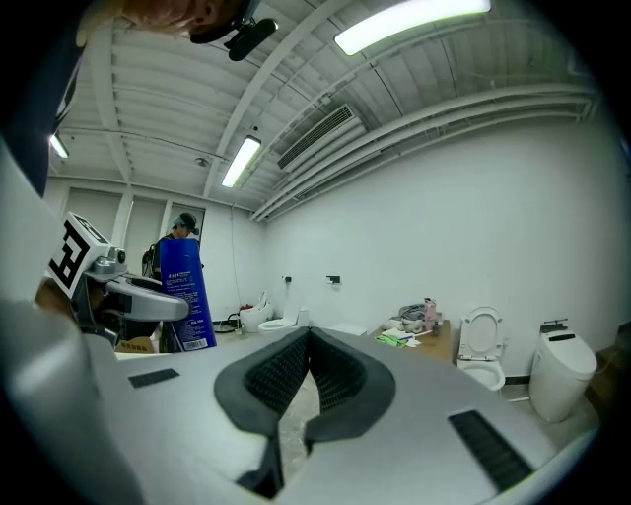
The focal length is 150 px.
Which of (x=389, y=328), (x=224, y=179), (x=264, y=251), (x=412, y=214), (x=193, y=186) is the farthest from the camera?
(x=264, y=251)

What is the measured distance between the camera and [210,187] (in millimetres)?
2271

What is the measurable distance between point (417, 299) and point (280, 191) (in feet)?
8.077

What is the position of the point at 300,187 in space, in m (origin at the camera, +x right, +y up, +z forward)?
(-0.217, 1.112, 2.246)

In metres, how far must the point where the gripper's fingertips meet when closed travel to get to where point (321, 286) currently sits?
2.131

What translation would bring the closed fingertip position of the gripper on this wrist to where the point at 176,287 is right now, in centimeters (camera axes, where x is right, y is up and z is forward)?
(-15.7, 1.7, 3.3)

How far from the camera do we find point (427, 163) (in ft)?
4.080

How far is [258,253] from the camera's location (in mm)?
3502

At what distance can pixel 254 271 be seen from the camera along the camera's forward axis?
3380 millimetres

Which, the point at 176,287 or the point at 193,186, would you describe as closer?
the point at 176,287

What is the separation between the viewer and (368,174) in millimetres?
1787

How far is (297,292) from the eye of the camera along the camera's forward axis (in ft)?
8.481

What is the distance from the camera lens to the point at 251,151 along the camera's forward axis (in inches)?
58.22

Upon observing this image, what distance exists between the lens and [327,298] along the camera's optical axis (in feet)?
6.873

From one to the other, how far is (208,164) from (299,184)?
4.479ft

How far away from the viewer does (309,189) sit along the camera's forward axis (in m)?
2.479

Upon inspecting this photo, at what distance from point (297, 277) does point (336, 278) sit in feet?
2.898

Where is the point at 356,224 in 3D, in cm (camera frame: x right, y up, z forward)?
(55.3, 43.1, 187.2)

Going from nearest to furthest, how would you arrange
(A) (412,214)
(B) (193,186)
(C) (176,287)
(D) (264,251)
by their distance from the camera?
(C) (176,287), (A) (412,214), (B) (193,186), (D) (264,251)

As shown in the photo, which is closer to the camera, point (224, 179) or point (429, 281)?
point (429, 281)

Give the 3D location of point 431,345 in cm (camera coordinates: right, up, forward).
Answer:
(73.9, -55.4, 71.5)

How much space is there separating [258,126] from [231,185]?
1.074 meters

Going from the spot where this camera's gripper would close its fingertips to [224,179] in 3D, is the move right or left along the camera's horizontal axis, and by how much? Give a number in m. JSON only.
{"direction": "left", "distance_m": 1.363}

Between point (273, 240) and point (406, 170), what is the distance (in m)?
2.842

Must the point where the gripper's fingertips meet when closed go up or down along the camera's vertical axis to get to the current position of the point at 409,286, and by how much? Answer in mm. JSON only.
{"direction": "down", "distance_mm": 241}

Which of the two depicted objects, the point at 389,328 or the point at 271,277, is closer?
the point at 389,328

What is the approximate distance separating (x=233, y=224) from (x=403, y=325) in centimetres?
361.6
